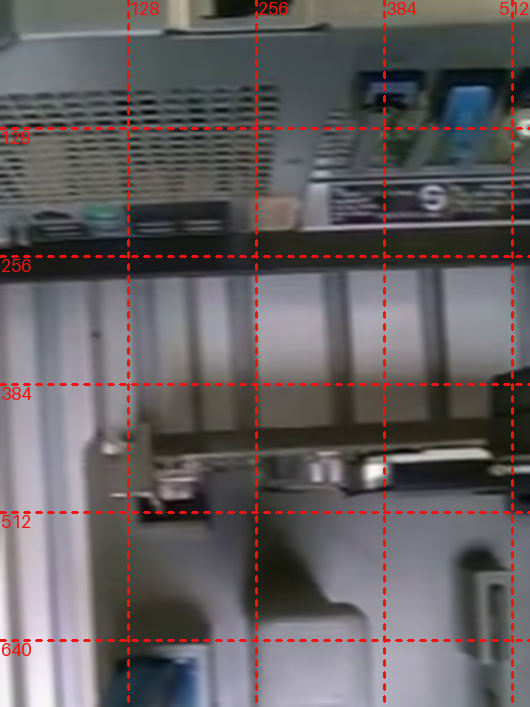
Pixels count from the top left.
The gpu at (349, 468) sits 28.0 centimetres from the camera.
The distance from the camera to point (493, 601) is 31.9 centimetres.
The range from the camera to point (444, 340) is 36.4 centimetres.
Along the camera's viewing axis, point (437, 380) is 36.2 centimetres out.
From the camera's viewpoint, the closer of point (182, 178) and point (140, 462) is point (140, 462).
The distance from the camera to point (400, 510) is 34.8 centimetres.
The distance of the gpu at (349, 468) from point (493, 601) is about 9.0 centimetres.
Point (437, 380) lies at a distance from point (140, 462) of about 16.9 centimetres.
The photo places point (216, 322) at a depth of 36.3 centimetres.
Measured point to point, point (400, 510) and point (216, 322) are 10.7 centimetres apart.
